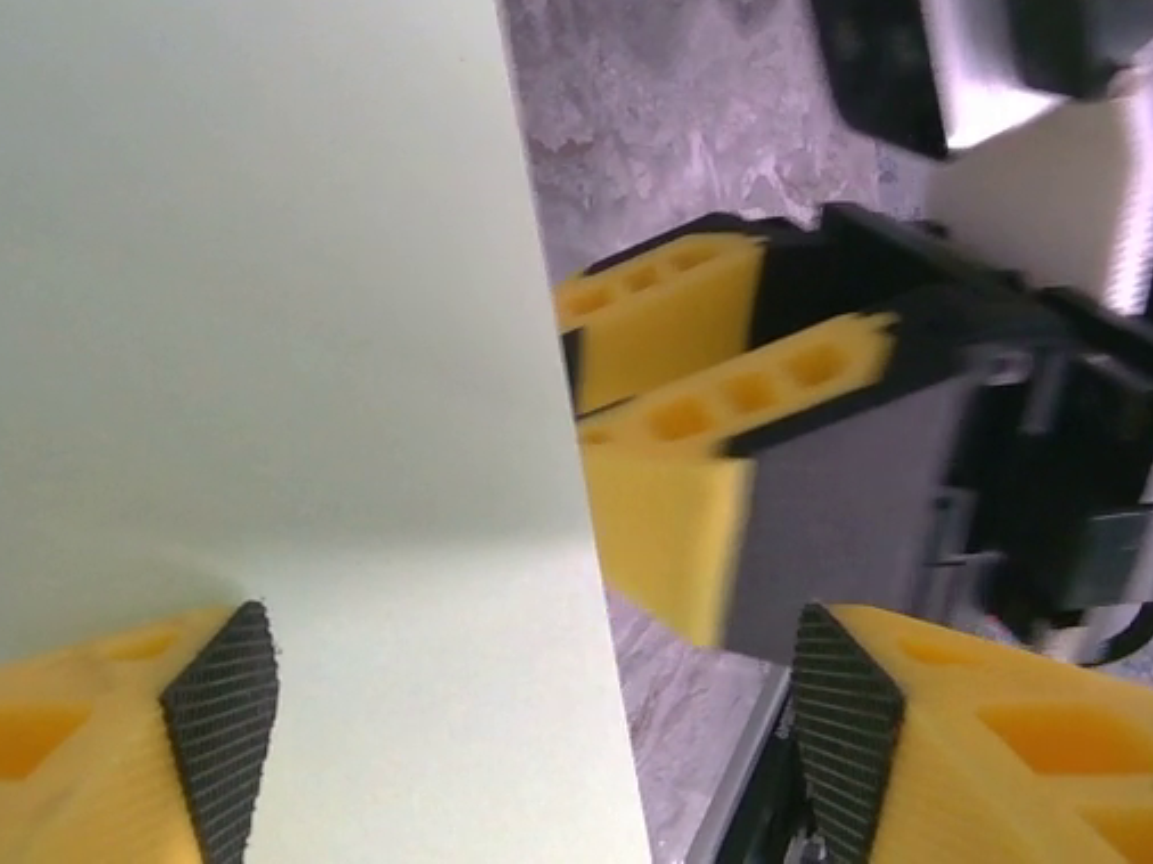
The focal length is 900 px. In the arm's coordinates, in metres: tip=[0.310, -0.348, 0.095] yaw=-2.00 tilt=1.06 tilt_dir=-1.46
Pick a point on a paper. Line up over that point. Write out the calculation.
Paper: pixel (146, 226)
Spot straight below the gripper: (438, 633)
Gap right in the picture ≈ -0.031 m
Gap up in the picture ≈ 0.043 m
Picture right, in the arm's axes = (cos(yaw), sin(yaw)) = (cos(-2.00), sin(-2.00)) = (-0.416, -0.909)
Picture up, in the arm's axes = (-sin(yaw), cos(yaw)) = (0.909, -0.416)
Move = gap right * picture right + gap up * picture up = -0.031 * (-0.416, -0.909) + 0.043 * (0.909, -0.416) = (0.052, 0.010) m
New position = tip + move = (0.310, -0.348) + (0.052, 0.010) = (0.362, -0.338) m
Length of the move = sqrt(0.052^2 + 0.010^2) = 0.053 m
Lined up to begin with (within 0.02 m)? 0.053 >= 0.02, so no
